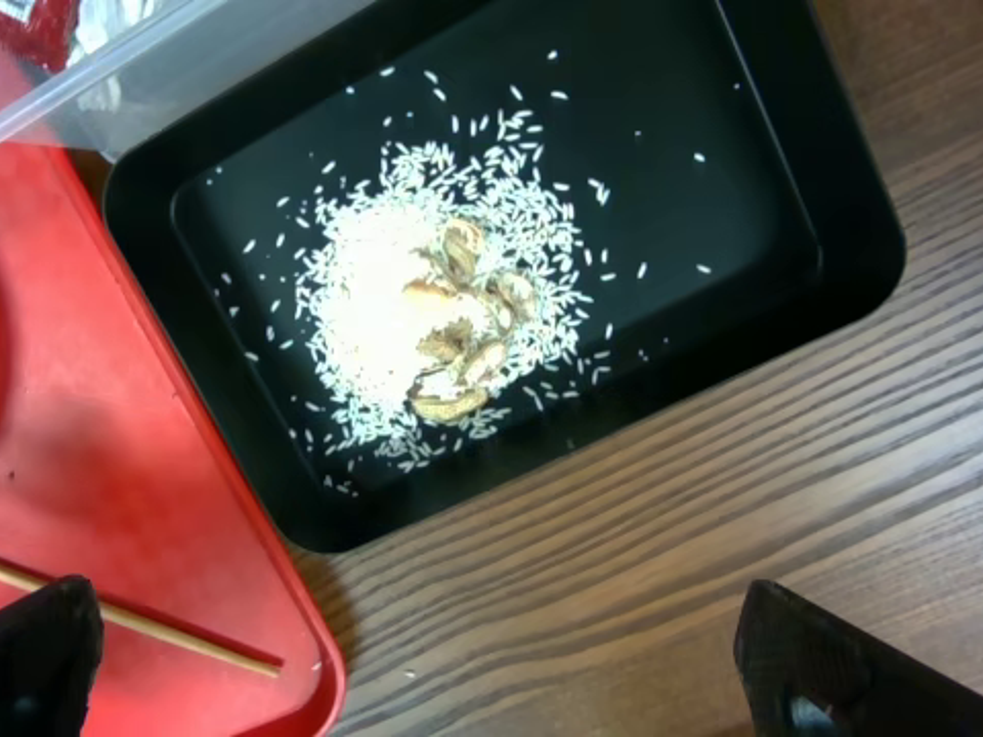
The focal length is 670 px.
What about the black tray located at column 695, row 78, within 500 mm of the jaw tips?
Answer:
Yes.
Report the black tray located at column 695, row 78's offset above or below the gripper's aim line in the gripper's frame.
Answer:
Up 66 mm.
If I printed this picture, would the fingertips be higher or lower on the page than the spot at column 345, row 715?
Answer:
Higher.
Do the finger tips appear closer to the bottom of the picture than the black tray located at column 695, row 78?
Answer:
Yes.
